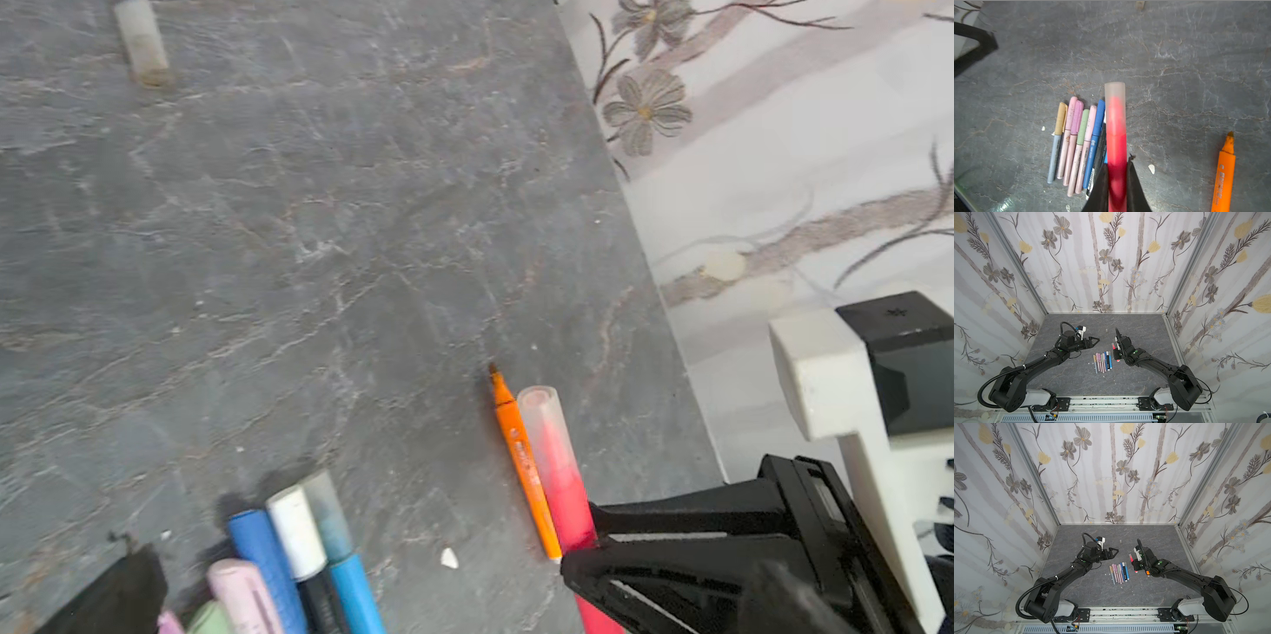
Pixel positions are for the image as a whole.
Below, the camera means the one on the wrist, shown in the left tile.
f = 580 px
[INFO] required lateral move for the loose pale cap @ x=142, y=41: left
[INFO] up/down move to align with the loose pale cap @ x=142, y=41 (tool frame): 0.050 m up
[INFO] the loose pale cap @ x=142, y=41 ahead of fingertips along the tool axis: 0.210 m
